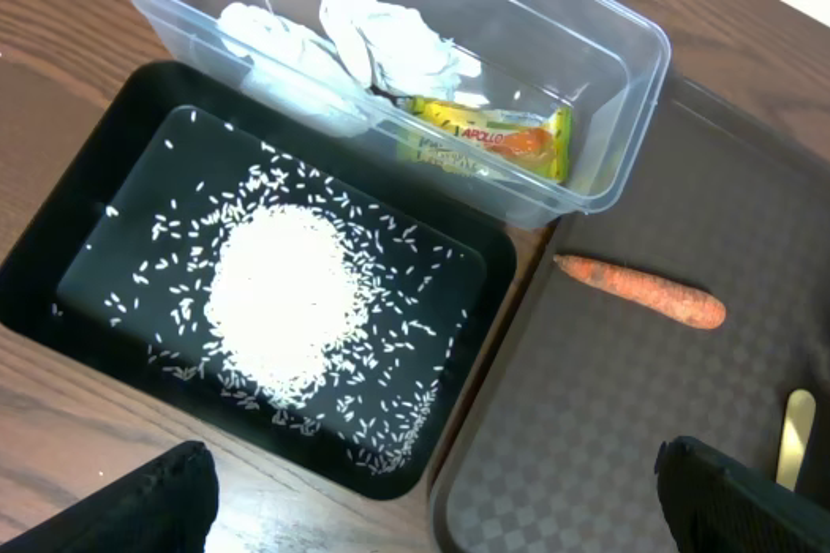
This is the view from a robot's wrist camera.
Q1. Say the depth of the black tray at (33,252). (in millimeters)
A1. approximately 300 millimeters

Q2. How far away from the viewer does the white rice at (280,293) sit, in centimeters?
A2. approximately 34.6 centimeters

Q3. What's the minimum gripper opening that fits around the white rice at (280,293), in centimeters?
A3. approximately 9.9 centimeters

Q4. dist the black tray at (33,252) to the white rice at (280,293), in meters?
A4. approximately 0.143 meters

